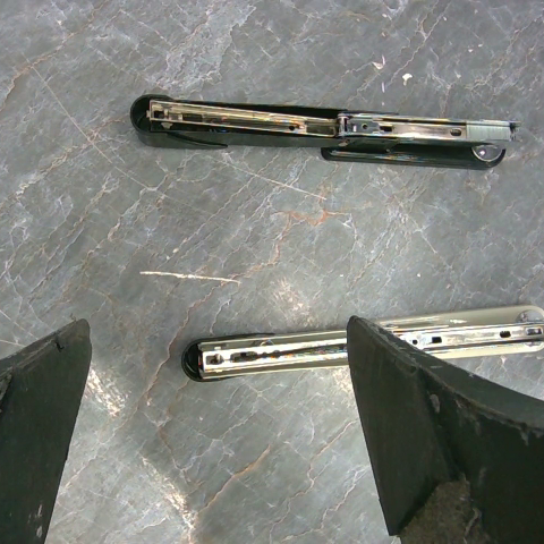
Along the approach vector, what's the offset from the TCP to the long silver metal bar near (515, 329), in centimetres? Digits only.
9.1

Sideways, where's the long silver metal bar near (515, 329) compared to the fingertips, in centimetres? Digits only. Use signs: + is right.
21.3

